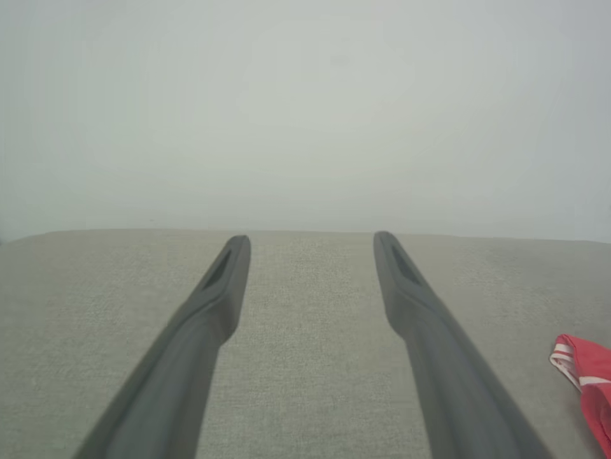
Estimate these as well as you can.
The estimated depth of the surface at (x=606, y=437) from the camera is 8.3 in.
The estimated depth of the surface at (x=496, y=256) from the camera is 17.5 in.
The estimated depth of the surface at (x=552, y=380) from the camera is 10.3 in.
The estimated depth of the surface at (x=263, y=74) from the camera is 21.0 in.
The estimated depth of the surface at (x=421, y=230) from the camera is 27.3 in.
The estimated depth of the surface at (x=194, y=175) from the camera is 24.2 in.
